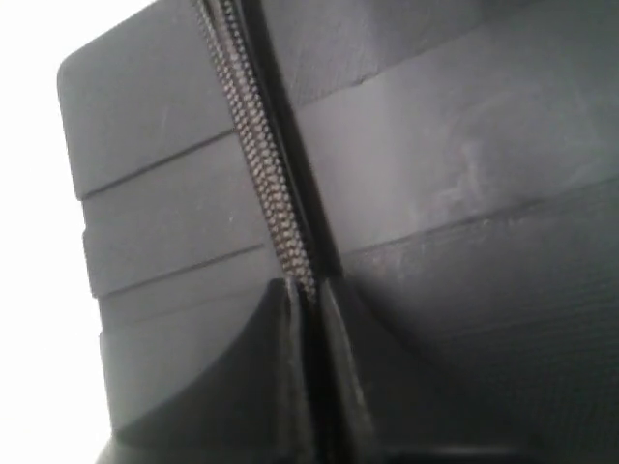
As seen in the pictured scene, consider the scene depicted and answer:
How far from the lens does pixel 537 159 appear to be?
0.108 m

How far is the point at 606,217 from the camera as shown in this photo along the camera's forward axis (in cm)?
10.1

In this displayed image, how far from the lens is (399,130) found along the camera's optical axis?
0.123 metres

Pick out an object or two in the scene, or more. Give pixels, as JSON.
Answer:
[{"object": "black cord", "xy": [259, 156]}]

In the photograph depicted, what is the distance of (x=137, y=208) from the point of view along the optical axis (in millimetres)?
164

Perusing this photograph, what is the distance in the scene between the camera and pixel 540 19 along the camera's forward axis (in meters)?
0.108

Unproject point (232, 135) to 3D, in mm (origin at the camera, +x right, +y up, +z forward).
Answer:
(-23, 23, 145)

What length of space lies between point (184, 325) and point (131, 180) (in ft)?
0.176

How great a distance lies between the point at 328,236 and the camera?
5.21 inches

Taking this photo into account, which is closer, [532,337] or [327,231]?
[532,337]

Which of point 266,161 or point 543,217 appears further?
point 266,161

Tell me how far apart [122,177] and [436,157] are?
10.9 centimetres

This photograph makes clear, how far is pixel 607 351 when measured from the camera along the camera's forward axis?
0.101 meters

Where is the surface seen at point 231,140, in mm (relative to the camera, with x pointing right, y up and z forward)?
(-23, 21, 146)

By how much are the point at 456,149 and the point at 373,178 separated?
2.2cm

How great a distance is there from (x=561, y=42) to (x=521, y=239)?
0.044 meters

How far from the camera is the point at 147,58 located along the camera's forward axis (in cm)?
16.4

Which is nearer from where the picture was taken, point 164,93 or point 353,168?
point 353,168
